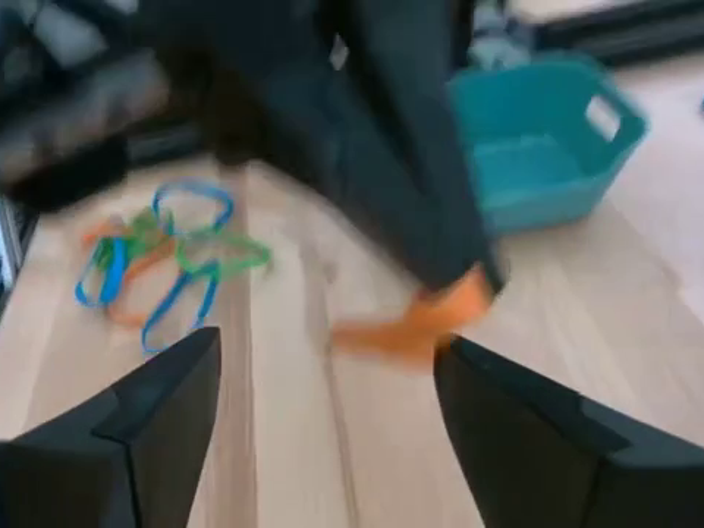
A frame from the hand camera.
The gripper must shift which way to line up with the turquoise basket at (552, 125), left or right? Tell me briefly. Confirmed: right.
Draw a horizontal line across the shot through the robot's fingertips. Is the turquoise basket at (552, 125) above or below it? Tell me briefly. The turquoise basket at (552, 125) appears above the robot's fingertips in the shot.
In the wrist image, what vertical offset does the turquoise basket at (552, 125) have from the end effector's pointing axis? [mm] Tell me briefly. Target offset 32 mm up.
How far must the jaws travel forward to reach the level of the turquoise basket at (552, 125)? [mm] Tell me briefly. Roughly 246 mm ahead of the tips.
